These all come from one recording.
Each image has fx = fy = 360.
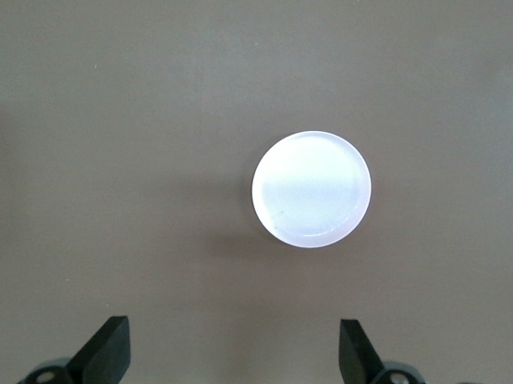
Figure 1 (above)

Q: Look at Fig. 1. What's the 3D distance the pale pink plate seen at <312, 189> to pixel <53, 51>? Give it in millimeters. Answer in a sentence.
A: The direct distance between the pale pink plate seen at <312, 189> and pixel <53, 51> works out to 439 mm.
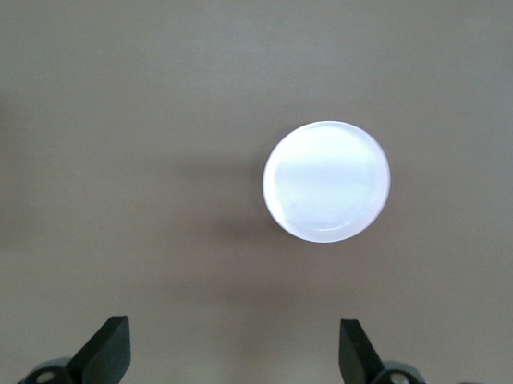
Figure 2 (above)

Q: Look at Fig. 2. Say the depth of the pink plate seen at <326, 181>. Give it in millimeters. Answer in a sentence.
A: Along the camera's viewing axis, the pink plate seen at <326, 181> is 539 mm out.
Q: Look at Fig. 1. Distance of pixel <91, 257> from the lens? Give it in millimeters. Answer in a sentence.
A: From the lens, pixel <91, 257> is about 591 mm away.
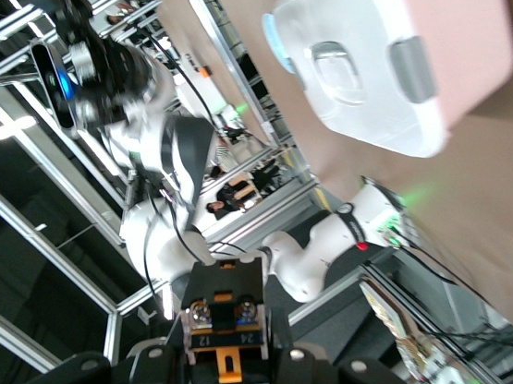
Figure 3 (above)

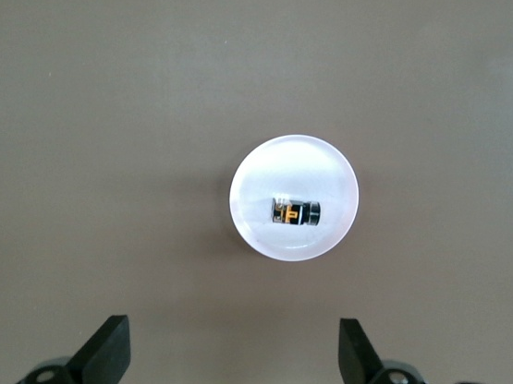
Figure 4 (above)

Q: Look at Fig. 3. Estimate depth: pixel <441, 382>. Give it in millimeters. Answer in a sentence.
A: Looking through the camera, pixel <441, 382> is about 1500 mm away.
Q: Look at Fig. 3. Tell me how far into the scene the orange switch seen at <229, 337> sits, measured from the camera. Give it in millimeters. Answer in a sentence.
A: The camera depth at the orange switch seen at <229, 337> is 123 mm.
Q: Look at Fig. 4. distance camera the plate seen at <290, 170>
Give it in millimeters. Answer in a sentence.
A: The plate seen at <290, 170> is at a depth of 512 mm.
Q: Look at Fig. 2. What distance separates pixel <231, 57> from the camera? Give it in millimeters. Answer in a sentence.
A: Along the camera's viewing axis, pixel <231, 57> is 507 mm out.
